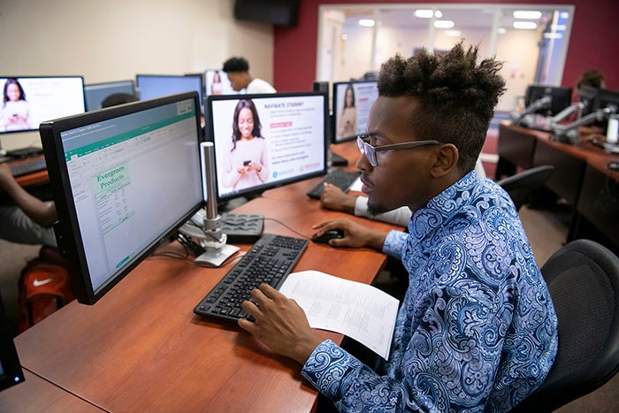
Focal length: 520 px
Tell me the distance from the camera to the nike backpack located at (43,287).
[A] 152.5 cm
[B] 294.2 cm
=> [A]
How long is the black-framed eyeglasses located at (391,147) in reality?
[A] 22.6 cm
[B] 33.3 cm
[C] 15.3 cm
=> [C]
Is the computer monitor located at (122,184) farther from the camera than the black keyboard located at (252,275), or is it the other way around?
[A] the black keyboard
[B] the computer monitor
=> [A]
